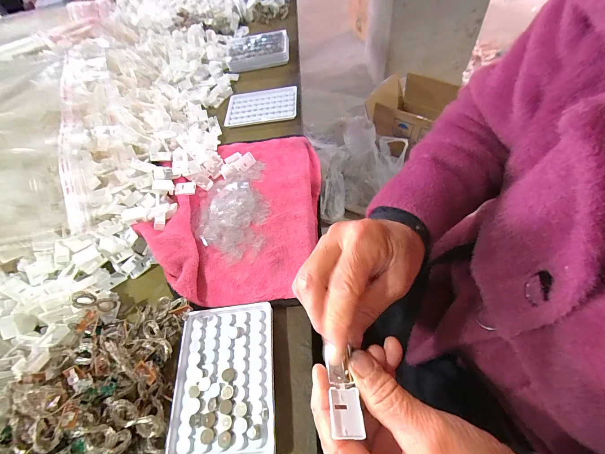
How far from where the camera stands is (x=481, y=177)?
0.29m

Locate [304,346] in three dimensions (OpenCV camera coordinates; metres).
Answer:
(0.002, 0.122, 0.285)

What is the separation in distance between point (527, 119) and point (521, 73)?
0.04 m

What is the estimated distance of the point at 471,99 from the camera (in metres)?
0.31

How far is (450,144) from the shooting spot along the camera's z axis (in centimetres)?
30.0

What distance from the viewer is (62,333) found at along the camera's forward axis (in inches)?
11.91

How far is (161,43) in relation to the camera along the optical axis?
57.0cm

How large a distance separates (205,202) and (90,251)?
0.487ft

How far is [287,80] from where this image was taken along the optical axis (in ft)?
1.85

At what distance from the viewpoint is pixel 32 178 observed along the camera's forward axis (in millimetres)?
344

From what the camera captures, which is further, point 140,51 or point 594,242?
point 140,51

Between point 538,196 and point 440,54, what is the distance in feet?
5.32

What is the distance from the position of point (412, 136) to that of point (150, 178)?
3.372 feet

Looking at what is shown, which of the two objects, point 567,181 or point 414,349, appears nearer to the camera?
point 567,181

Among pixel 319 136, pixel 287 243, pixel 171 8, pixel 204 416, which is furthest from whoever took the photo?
pixel 319 136

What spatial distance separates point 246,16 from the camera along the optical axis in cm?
70.3

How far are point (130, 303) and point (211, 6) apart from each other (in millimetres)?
696

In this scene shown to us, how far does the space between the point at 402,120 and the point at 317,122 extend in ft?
1.89

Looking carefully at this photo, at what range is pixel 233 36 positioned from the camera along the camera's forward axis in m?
0.66

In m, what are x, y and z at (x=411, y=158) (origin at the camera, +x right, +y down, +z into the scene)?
(0.124, -0.078, 0.319)

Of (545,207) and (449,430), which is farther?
(545,207)

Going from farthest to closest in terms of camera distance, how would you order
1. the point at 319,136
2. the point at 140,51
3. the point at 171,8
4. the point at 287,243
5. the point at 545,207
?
1. the point at 319,136
2. the point at 171,8
3. the point at 140,51
4. the point at 287,243
5. the point at 545,207

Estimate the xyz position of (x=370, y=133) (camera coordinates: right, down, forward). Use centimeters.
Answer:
(27.7, -38.2, 114.2)
